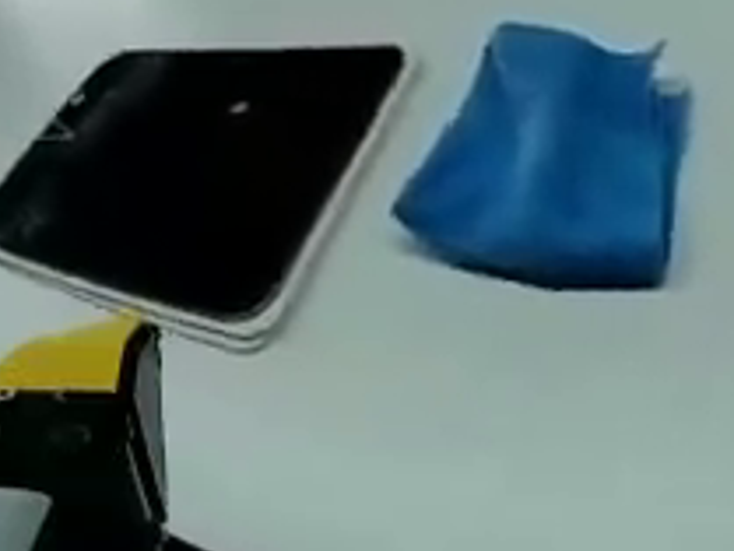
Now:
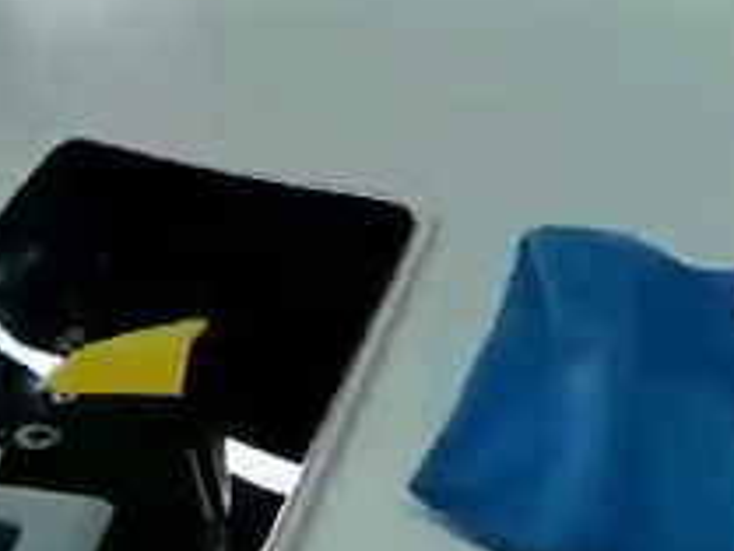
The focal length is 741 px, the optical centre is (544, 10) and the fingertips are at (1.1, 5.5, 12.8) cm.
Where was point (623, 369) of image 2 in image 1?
[558, 124]
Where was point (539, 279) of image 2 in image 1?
[497, 67]
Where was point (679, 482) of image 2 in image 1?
[601, 197]
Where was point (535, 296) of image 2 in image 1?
[495, 81]
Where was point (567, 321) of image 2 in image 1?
[516, 88]
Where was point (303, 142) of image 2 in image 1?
[309, 30]
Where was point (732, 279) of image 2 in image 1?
[643, 58]
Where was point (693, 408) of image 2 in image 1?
[614, 150]
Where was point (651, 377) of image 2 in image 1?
[581, 129]
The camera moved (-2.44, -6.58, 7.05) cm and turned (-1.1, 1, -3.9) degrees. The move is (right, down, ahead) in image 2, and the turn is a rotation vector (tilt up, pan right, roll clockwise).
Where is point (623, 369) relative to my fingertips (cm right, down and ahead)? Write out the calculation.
Match in image 1: (558, 124)
Lens distortion: too large to triangulate
Estimated depth ≈ 18.9 cm
Right of the camera ≈ 2.2 cm
Down from the camera ≈ 10.1 cm
Offset = (right, down, depth) − fingertips = (2.2, 10.1, 18.9) − (1.1, 5.5, 12.8) = (1.1, 4.6, 6.1) cm
Between the fingers? no
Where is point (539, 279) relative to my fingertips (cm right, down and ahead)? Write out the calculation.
Match in image 1: (497, 67)
Lens distortion: small
With the camera's turn undone = (497, 67) rotated by (1.1, -1, 3.9) degrees = (481, 49)
Shift in y = 49 − 279 = -230 px
Pixels from centre = 49 − 10 = 39 px
Depth = (focal length × move down − pixels from centre × move ahead) ÷ shift = (741 × (-6.58) − 39 × 7.05) ÷ (-230) = (-4875.78 − 274.95) ÷ (-230) = -5150.73 ÷ (-230) = 22.4 cm
Right of the camera ≈ -0.2 cm
Down from the camera ≈ 8.5 cm
Offset = (right, down, depth) − fingertips = (-0.2, 8.5, 22.4) − (1.1, 5.5, 12.8) = (-1.3, 3.0, 9.6) cm
Between the fingers? no
